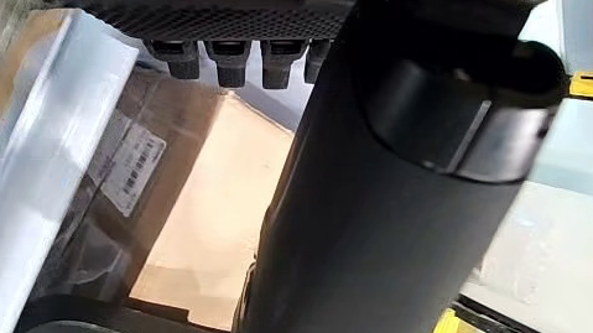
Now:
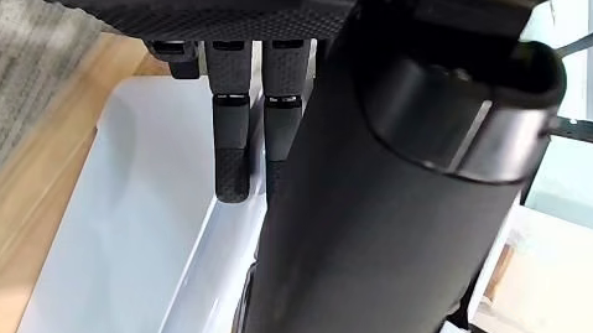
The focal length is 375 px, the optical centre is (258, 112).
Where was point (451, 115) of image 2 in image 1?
on the gripper
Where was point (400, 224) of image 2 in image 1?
on the gripper
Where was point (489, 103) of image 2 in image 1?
on the gripper
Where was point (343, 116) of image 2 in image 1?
on the gripper
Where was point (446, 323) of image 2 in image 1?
hidden
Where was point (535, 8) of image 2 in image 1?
on the gripper
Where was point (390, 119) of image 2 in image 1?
on the gripper
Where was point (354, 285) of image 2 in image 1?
on the gripper
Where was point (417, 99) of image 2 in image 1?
on the gripper
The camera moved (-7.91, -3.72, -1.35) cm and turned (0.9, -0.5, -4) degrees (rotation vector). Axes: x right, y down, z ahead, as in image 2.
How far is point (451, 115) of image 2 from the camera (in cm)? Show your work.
Match in image 1: it moves with the camera, so can't triangulate
Estimated depth ≈ 5.5 cm
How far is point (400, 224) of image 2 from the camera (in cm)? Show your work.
Match in image 1: it moves with the camera, so can't triangulate
Estimated depth ≈ 6.4 cm
